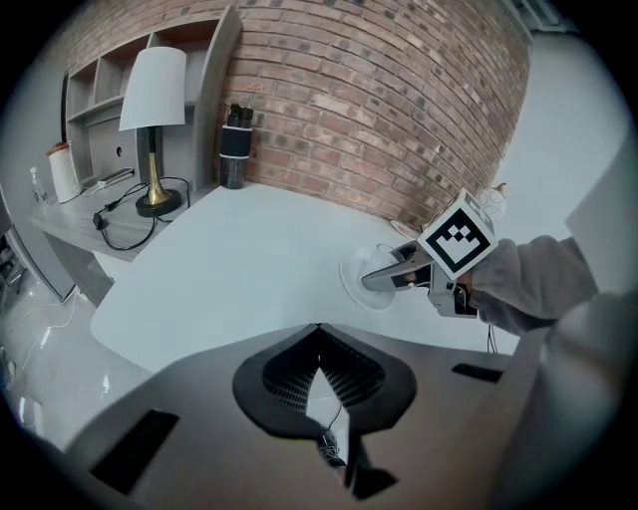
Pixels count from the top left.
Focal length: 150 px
The range offset of the spot at (377, 224) beyond the spot at (271, 150) is 0.13m.
In the comparison between the black bottle at (235, 145) and the dish at (357, 287), the closer to the camera is the dish.
Judging by eye, the spot at (193, 283) is 0.17m from the camera.
For the spot at (272, 231) versus the spot at (282, 214), the deeper object is the spot at (282, 214).
